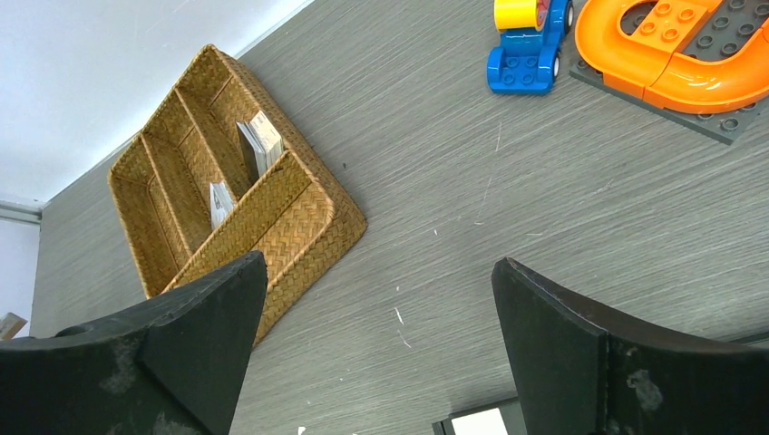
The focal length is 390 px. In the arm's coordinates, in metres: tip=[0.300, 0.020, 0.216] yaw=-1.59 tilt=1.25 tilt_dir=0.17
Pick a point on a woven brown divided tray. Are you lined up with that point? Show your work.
Woven brown divided tray: pixel (295, 219)
Where the gripper would land if it went straight down: (509, 307)
Gap right in the image ≈ -0.229 m
Gap up in the image ≈ 0.108 m
Image right, in the arm's axes = (cos(yaw), sin(yaw)) = (cos(-1.59), sin(-1.59)) = (-0.019, -1.000)
Image up, in the arm's axes = (-sin(yaw), cos(yaw)) = (1.000, -0.019)
Move = gap right · image right + gap up · image up = -0.229 · (-0.019, -1.000) + 0.108 · (1.000, -0.019) = (0.112, 0.227) m
Target = tip + move = (0.300, 0.020) + (0.112, 0.227) = (0.412, 0.247) m
Length of the move = √(0.112² + 0.227²) = 0.253 m
Lined up (within 0.02 m)? 0.253 ≥ 0.02, so no
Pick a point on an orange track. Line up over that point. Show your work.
Orange track: pixel (687, 85)
Where the gripper would land if it went straight down: (509, 307)
Gap right in the image ≈ 0.142 m
Gap up in the image ≈ 0.141 m
Image right, in the arm's axes = (cos(yaw), sin(yaw)) = (cos(-1.59), sin(-1.59)) = (-0.019, -1.000)
Image up, in the arm's axes = (-sin(yaw), cos(yaw)) = (1.000, -0.019)
Move = gap right · image right + gap up · image up = 0.142 · (-0.019, -1.000) + 0.141 · (1.000, -0.019) = (0.138, -0.145) m
Target = tip + move = (0.300, 0.020) + (0.138, -0.145) = (0.438, -0.125) m
Length of the move = √(0.138² + (-0.145)²) = 0.200 m
Lined up before moving (within 0.02 m)? 0.200 ≥ 0.02, so no
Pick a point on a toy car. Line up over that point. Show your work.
Toy car: pixel (532, 22)
Where the gripper would land if it went straight down: (509, 307)
Gap right in the image ≈ 0.054 m
Gap up in the image ≈ 0.206 m
Image right, in the arm's axes = (cos(yaw), sin(yaw)) = (cos(-1.59), sin(-1.59)) = (-0.019, -1.000)
Image up, in the arm's axes = (-sin(yaw), cos(yaw)) = (1.000, -0.019)
Move = gap right · image right + gap up · image up = 0.054 · (-0.019, -1.000) + 0.206 · (1.000, -0.019) = (0.205, -0.058) m
Target = tip + move = (0.300, 0.020) + (0.205, -0.058) = (0.505, -0.038) m
Length of the move = √(0.205² + (-0.058)²) = 0.213 m
Lined up before moving (within 0.02 m)? 0.213 ≥ 0.02, so no
